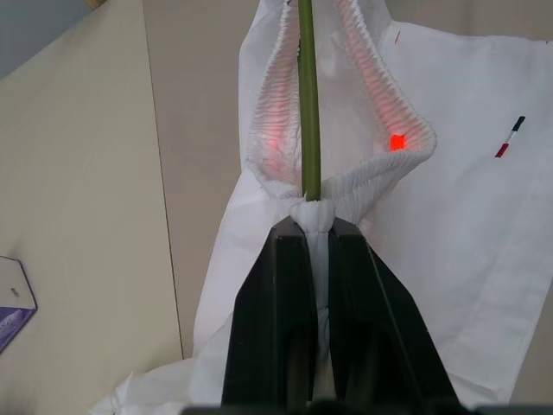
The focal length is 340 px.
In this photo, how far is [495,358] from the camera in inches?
7.31

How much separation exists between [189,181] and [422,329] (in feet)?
1.023

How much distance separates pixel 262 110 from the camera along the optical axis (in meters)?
0.124

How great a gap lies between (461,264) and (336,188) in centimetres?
15.4

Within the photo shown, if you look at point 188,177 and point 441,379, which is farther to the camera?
point 188,177

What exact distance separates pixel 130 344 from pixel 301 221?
29.2cm

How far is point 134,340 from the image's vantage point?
12.10 inches

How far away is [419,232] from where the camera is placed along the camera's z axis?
0.223 meters

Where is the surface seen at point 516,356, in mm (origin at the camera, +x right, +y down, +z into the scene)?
(130, 80, 182)

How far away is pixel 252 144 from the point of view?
0.419 feet

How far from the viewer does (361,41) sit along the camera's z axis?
0.121m

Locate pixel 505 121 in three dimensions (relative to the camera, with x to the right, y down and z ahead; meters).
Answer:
(0.156, -0.060, 0.228)

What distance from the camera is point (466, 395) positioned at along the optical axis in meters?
0.186

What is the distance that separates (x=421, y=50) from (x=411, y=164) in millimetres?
204

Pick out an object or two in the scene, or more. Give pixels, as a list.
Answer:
- wire (308, 105)

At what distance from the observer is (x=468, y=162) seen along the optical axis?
0.748ft

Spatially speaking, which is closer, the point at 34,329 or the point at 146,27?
the point at 34,329

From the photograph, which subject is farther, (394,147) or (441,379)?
(394,147)
